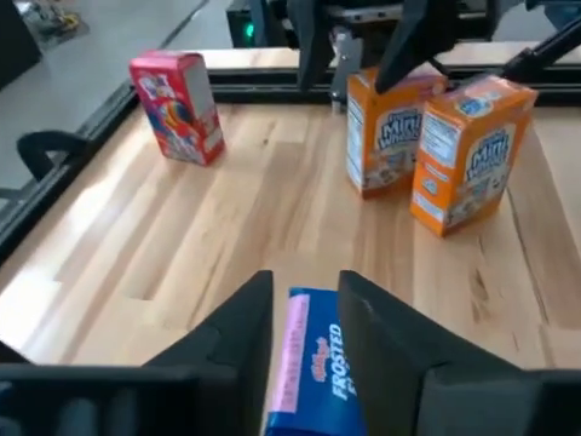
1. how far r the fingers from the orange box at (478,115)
The distance from the fingertips to the orange box at (478,115) is 23.6 centimetres.
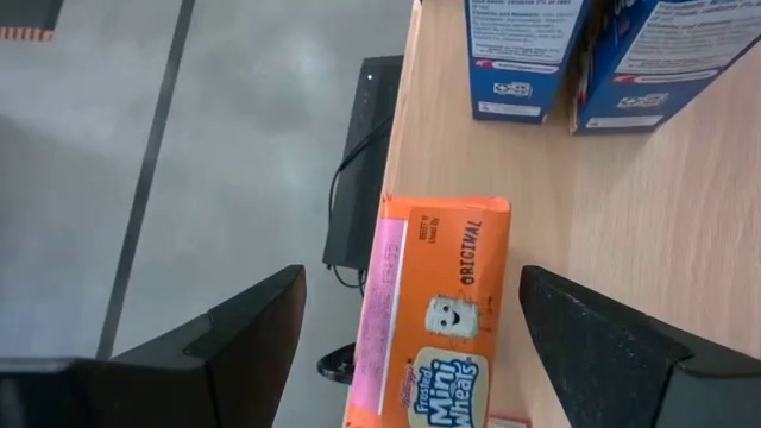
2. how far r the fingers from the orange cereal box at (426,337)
The distance from the fingertips to the orange cereal box at (426,337) is 1.5 centimetres.
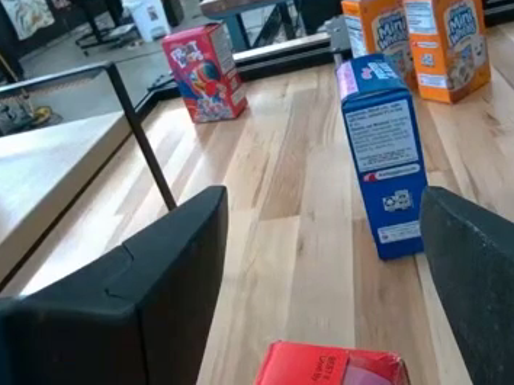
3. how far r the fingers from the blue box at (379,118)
The distance from the fingertips to the blue box at (379,118) is 17.7 centimetres.
